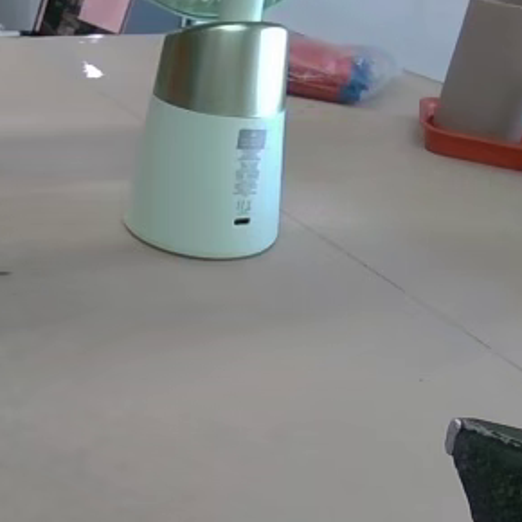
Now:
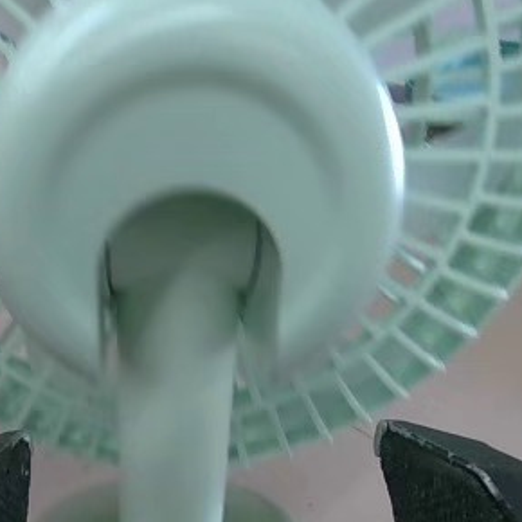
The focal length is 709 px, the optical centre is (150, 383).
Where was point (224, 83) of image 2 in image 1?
out of view
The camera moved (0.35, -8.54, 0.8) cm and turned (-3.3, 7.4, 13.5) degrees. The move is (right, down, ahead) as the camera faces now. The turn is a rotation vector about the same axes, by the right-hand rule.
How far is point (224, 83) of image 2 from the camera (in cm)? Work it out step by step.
Same point in image 1: out of view, so can't triangulate
Depth ~ 6.4 cm
